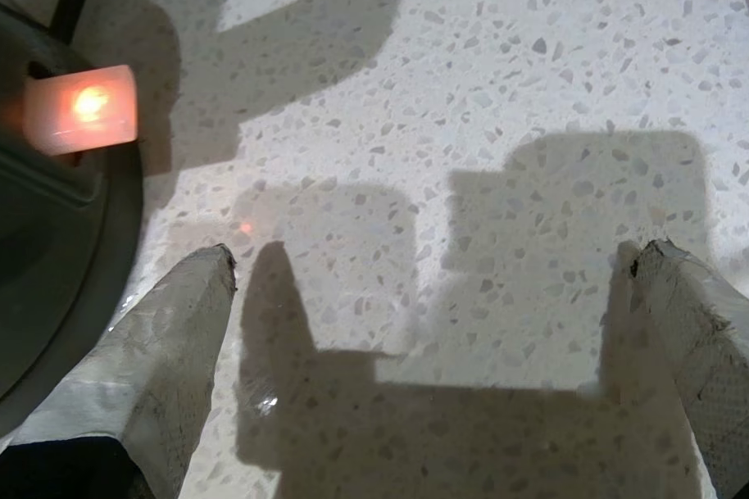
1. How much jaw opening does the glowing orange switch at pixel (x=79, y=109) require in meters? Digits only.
0.025
